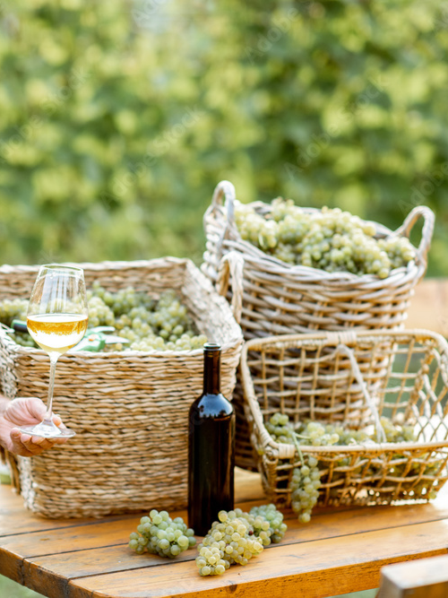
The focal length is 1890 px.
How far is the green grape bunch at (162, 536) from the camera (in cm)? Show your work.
Edges: (128, 542), (196, 542)
Physical span: about 10.6 cm
Span in the image = 196 - 128 = 68 px
Depth = focal length * physical span / span in the image = 1890 * 10.6 / 68 = 294.6 cm
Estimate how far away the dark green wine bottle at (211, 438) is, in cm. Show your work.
Edges: (209, 342), (209, 530)
Physical span: about 29.9 cm
Span in the image = 530 - 342 = 188 px
Depth = focal length * physical span / span in the image = 1890 * 29.9 / 188 = 300.6 cm
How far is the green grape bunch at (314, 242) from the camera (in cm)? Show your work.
Edges: (234, 220), (416, 255)
Physical span: about 33.0 cm
Span in the image = sqrt((416 - 234)^2 + (255 - 220)^2) = 185 px
Depth = focal length * physical span / span in the image = 1890 * 33.0 / 185 = 337.1 cm
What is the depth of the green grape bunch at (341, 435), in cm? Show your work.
Edges: (269, 434), (417, 434)
Physical span: about 24.5 cm
Span in the image = 417 - 269 = 148 px
Depth = focal length * physical span / span in the image = 1890 * 24.5 / 148 = 312.9 cm
